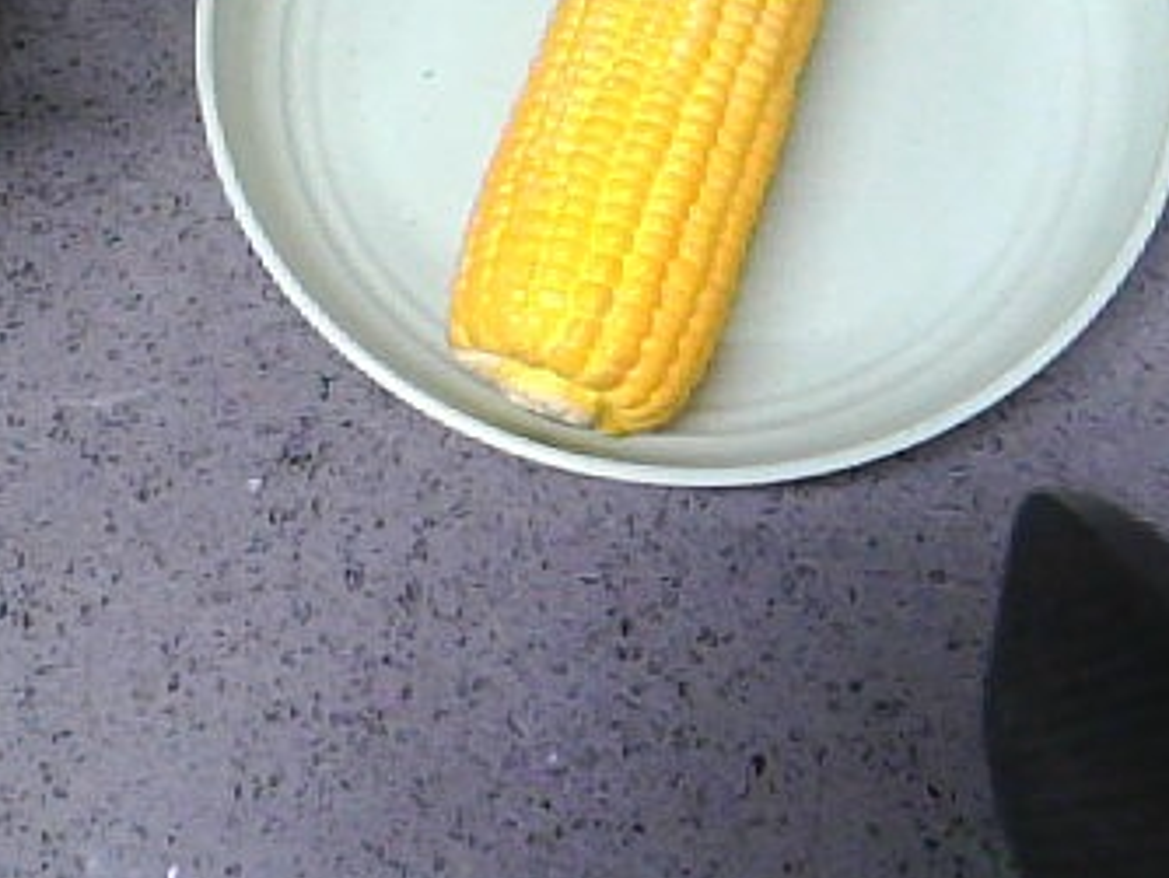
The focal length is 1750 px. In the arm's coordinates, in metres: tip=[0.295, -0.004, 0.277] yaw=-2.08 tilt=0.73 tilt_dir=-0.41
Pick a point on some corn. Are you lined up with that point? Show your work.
Corn: at (631, 166)
Spot straight below the gripper: (553, 751)
Error right in the image ≈ 0.015 m
Error up in the image ≈ 0.098 m
Image right, in the arm's axes = (cos(yaw), sin(yaw)) = (cos(-2.08), sin(-2.08)) = (-0.487, -0.873)
Image up, in the arm's axes = (-sin(yaw), cos(yaw)) = (0.873, -0.487)
Move = error right · image right + error up · image up = 0.015 · (-0.487, -0.873) + 0.098 · (0.873, -0.487) = (0.078, -0.061) m
Target = tip + move = (0.295, -0.004) + (0.078, -0.061) = (0.373, -0.065) m
Distance to move = √(0.078² + (-0.061)²) = 0.099 m
Lined up (within 0.02 m)? 0.099 ≥ 0.02, so no
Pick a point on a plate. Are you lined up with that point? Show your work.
Plate: at (974, 180)
Spot straight below the gripper: (553, 751)
Error right in the image ≈ 0.085 m
Error up in the image ≈ 0.109 m
Image right, in the arm's axes = (cos(yaw), sin(yaw)) = (cos(-2.08), sin(-2.08)) = (-0.487, -0.873)
Image up, in the arm's axes = (-sin(yaw), cos(yaw)) = (0.873, -0.487)
Move = error right · image right + error up · image up = 0.085 · (-0.487, -0.873) + 0.109 · (0.873, -0.487) = (0.054, -0.127) m
Target = tip + move = (0.295, -0.004) + (0.054, -0.127) = (0.349, -0.131) m
Distance to move = √(0.054² + (-0.127)²) = 0.138 m
Lined up (within 0.02 m)? 0.138 ≥ 0.02, so no
